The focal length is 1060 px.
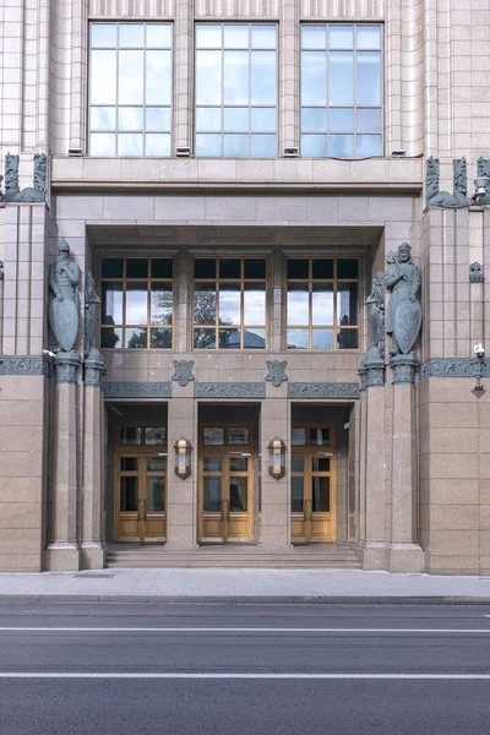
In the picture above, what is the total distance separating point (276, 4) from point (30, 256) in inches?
343

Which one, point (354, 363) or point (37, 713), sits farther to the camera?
point (354, 363)

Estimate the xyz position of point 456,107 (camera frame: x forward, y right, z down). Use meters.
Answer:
(24.53, 4.91, -6.05)

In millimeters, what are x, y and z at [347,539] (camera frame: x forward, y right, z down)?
(28406, 2753, 4633)

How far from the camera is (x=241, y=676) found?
10383mm

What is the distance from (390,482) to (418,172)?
734cm

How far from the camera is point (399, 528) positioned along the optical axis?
2425 centimetres

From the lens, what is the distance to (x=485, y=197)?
2425 cm

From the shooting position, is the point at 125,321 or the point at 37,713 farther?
the point at 125,321

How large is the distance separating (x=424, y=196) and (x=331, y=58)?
4380 millimetres

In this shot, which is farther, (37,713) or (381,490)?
(381,490)

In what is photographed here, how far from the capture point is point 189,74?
25641 mm

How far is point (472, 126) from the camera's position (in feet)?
80.4

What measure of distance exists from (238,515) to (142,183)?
31.2 ft

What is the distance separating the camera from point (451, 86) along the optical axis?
2470cm

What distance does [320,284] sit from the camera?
91.3 feet

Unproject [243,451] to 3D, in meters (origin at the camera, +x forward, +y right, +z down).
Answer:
(29.05, -0.05, 2.31)

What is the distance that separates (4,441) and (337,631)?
11.9 m

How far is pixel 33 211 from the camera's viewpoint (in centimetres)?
2434

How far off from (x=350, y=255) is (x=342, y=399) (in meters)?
3.81

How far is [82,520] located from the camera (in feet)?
81.6
